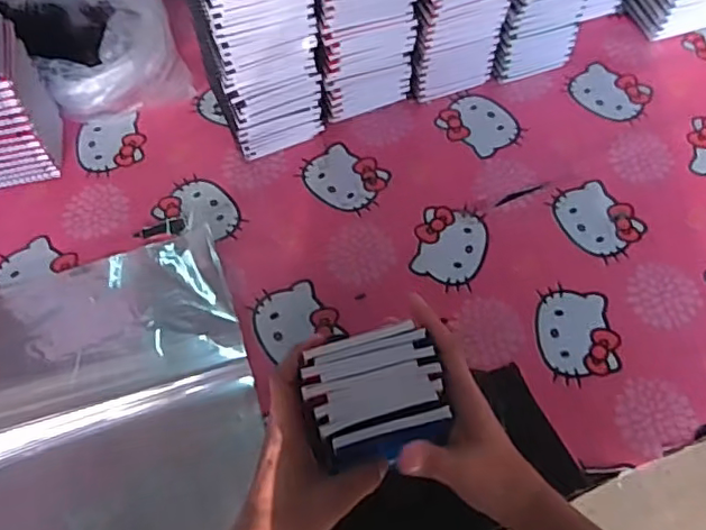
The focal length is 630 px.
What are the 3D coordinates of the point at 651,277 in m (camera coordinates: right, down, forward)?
(0.292, 0.010, 0.626)

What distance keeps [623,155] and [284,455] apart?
19.02 inches

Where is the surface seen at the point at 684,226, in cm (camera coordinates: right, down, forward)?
(33.7, -4.2, 64.8)

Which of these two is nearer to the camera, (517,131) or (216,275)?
(216,275)

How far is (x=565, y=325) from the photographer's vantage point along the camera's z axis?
603 millimetres

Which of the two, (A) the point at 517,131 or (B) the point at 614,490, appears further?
(B) the point at 614,490

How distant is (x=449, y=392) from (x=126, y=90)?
0.492m

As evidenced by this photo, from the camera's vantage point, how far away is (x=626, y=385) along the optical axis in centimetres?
57.9

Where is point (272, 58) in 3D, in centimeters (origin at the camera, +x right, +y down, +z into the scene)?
(-7.5, -19.2, 56.5)

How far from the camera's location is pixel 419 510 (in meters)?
0.530

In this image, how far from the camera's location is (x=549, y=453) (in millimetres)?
556

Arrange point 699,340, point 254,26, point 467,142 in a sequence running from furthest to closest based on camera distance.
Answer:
point 467,142
point 699,340
point 254,26

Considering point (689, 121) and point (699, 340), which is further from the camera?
point (689, 121)

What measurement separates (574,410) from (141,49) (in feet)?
1.936

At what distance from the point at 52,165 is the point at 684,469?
4.681 feet

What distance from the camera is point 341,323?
60.3 cm

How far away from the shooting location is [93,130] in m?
0.694

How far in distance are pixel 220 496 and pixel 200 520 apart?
0.024m

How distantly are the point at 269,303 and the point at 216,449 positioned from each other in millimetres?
138

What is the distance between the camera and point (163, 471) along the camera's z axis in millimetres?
546

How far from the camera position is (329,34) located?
0.575m

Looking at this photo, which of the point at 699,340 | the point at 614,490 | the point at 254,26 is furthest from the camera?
the point at 614,490

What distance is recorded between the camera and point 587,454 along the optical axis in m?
0.554
